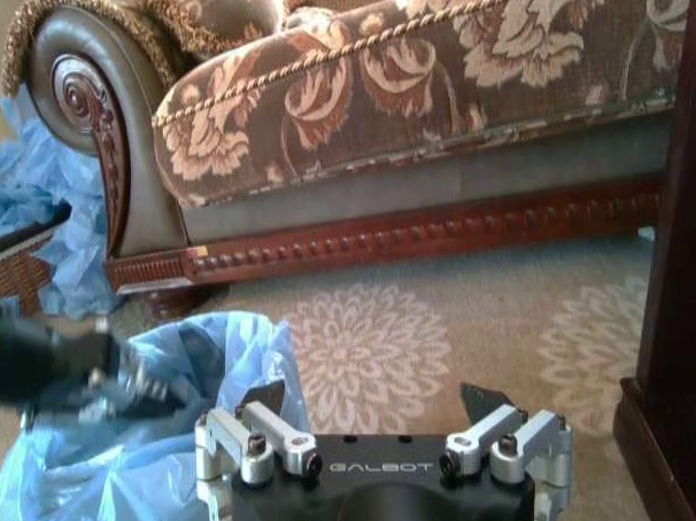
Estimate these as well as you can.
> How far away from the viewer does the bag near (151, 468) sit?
246 mm
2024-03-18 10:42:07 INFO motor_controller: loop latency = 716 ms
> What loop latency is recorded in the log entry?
716 ms
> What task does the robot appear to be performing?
The robot appears to be tidying up or working with a lined waste bin in a living room.
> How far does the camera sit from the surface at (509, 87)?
631 mm
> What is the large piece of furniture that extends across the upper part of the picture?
An upholstered sofa
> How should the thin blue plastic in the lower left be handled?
Gently, to avoid tearing it
